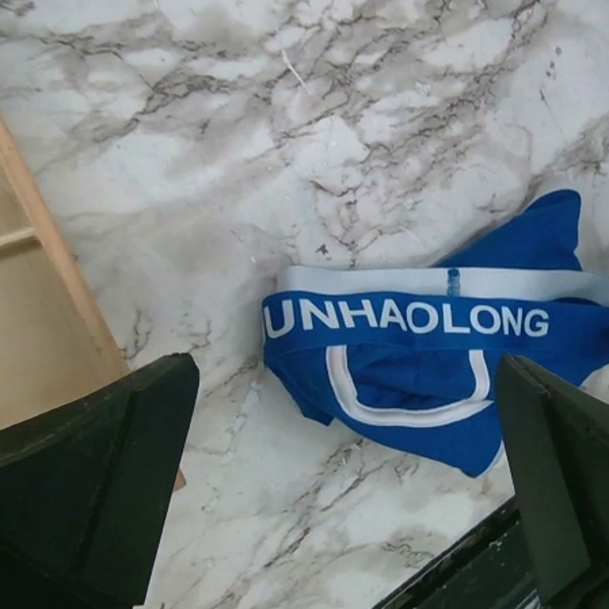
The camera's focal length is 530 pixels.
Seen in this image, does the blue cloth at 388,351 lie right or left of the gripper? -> right
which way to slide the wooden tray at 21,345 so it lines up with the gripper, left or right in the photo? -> right
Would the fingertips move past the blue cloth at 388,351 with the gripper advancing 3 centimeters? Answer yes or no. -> No
